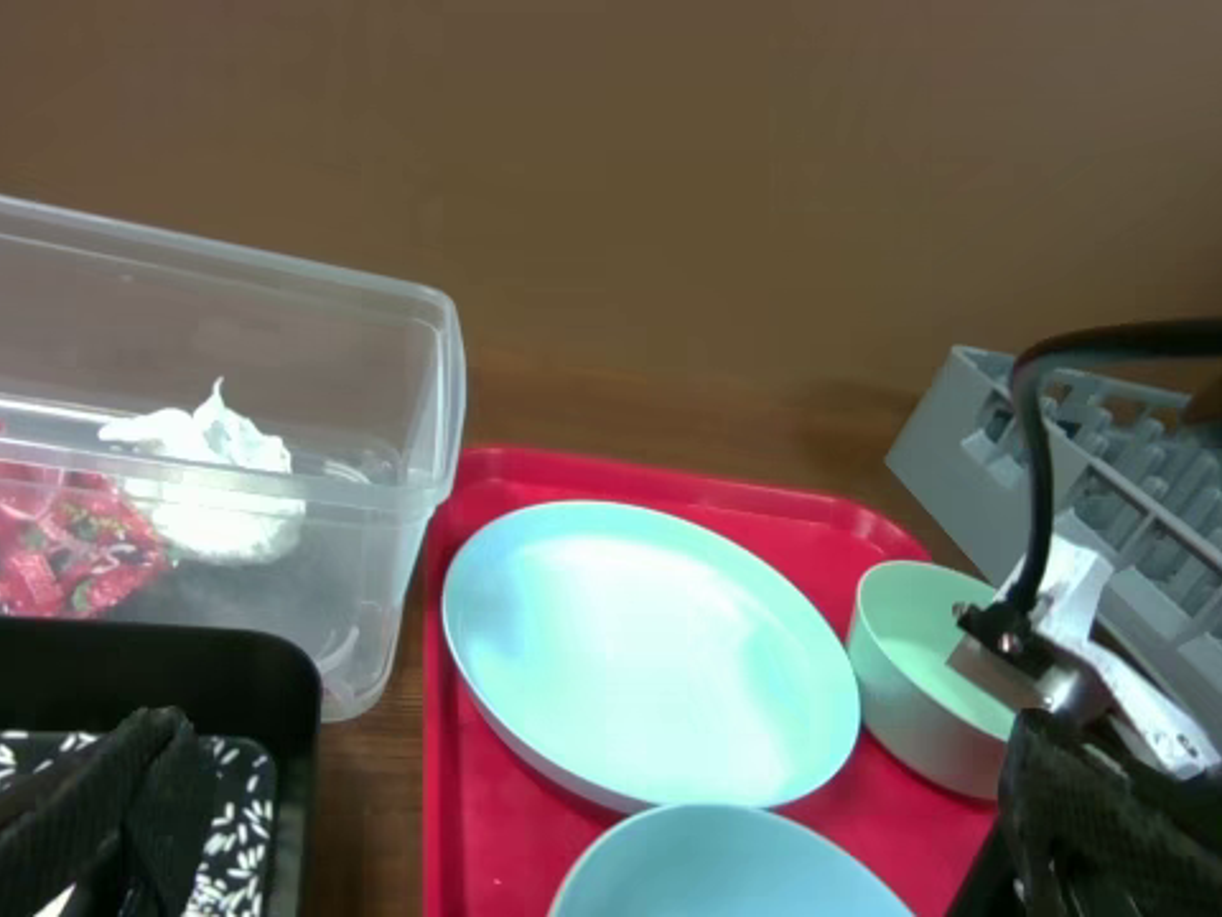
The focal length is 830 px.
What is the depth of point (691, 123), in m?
0.56
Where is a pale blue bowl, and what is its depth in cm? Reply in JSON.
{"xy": [693, 862], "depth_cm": 25.2}
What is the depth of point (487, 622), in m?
0.36
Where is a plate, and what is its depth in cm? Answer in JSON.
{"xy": [653, 663], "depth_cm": 36.8}
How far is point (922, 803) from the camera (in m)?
0.34
